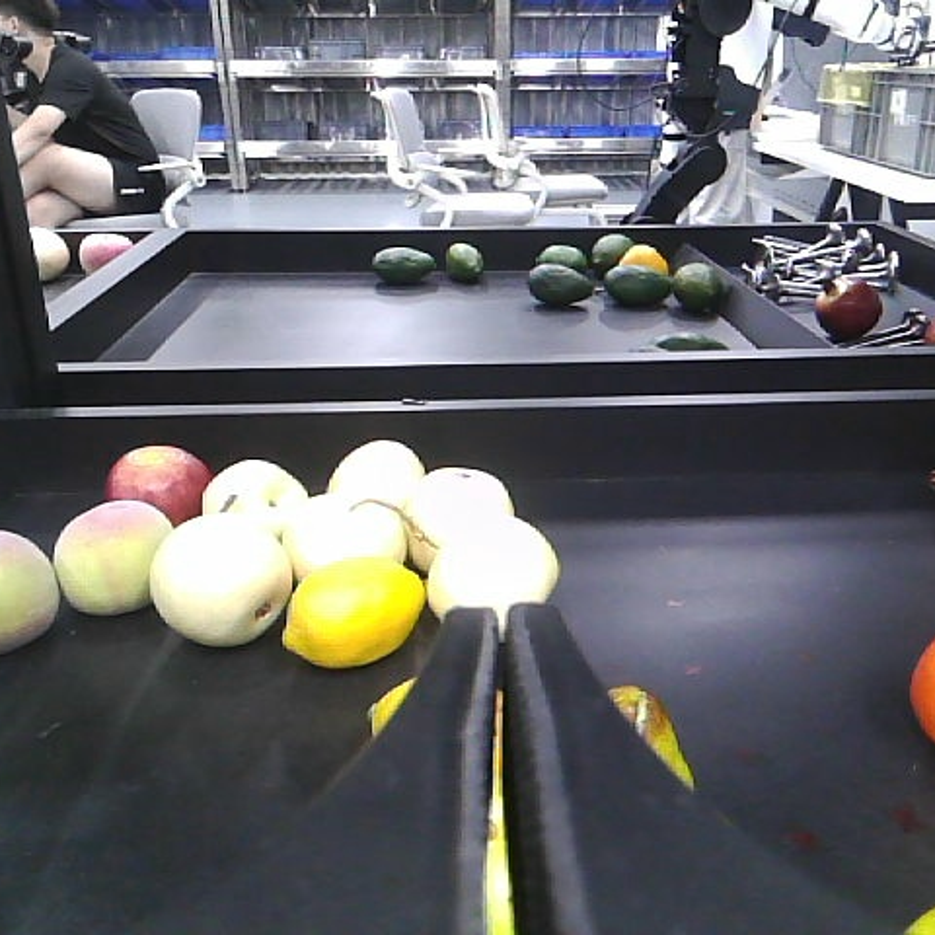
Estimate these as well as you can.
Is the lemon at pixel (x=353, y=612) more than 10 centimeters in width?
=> No
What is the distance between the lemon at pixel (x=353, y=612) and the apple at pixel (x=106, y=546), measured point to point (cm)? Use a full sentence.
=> Measured point to point, the lemon at pixel (x=353, y=612) and the apple at pixel (x=106, y=546) are 18.3 centimeters apart.
